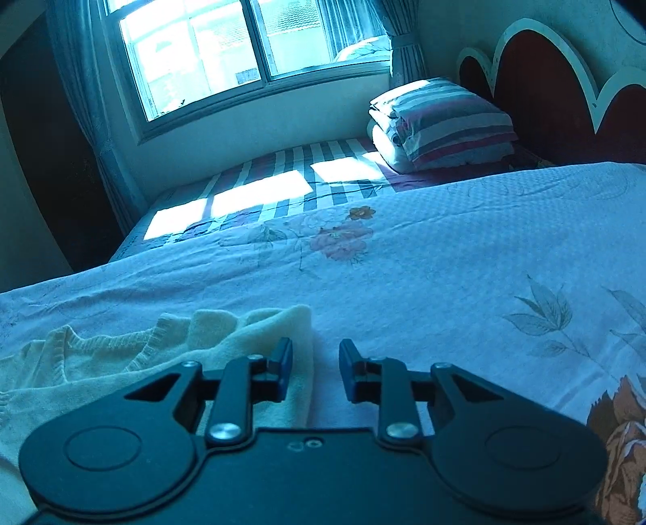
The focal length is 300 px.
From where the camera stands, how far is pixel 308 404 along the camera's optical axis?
151 millimetres

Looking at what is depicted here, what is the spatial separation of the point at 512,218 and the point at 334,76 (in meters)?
1.598

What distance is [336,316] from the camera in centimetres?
20.7

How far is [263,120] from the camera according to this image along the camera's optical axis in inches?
60.73

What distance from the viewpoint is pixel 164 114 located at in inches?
58.73

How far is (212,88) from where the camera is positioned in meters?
1.491

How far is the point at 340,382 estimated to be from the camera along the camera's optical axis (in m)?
0.165

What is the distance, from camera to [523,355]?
14.5 cm

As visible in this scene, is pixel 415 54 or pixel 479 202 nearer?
pixel 479 202

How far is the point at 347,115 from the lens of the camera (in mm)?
1548

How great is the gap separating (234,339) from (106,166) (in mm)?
1886

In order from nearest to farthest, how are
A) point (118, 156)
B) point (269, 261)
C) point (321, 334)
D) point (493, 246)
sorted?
1. point (321, 334)
2. point (493, 246)
3. point (269, 261)
4. point (118, 156)

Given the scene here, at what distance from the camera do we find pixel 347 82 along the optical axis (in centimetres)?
143.7

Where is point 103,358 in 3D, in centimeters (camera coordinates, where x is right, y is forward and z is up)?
(-19.1, 21.4, -7.4)

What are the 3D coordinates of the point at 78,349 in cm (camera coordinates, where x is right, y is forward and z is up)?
(-24.2, 23.0, -7.5)

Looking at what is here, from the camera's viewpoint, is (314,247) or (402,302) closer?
(402,302)

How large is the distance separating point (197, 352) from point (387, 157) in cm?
118.5

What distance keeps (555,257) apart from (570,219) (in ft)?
0.245

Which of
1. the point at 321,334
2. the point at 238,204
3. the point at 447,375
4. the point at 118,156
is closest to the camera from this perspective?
the point at 447,375

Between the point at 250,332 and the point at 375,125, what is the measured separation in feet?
4.669

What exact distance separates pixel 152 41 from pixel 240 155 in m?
1.013

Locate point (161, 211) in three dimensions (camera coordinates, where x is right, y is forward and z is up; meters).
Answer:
(-0.801, 1.388, 0.335)
